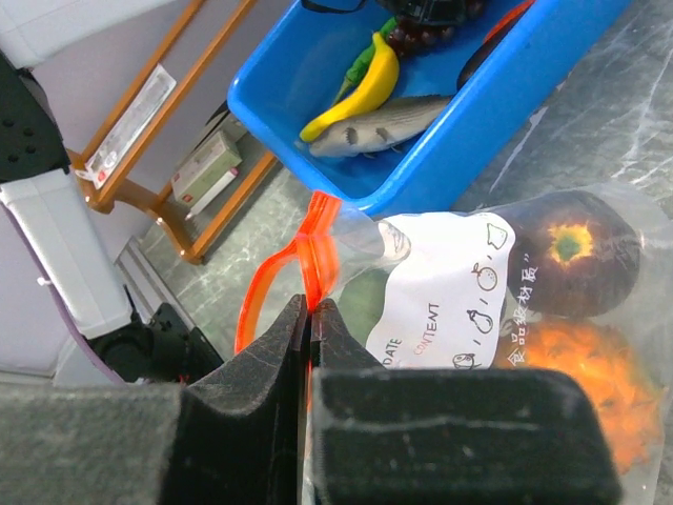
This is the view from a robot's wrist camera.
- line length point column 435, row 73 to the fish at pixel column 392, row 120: 9 cm
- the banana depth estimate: 54 cm
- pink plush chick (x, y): not visible
